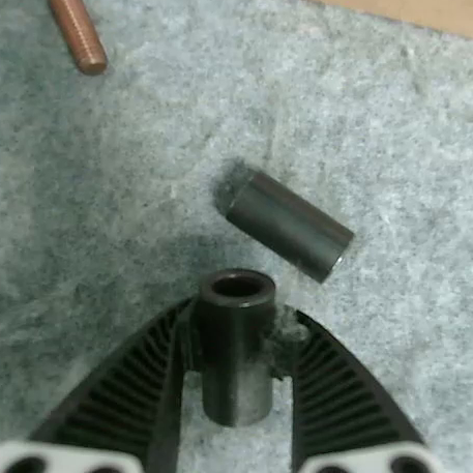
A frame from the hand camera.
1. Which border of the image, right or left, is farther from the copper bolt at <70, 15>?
Right
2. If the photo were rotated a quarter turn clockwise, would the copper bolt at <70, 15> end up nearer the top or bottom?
Top
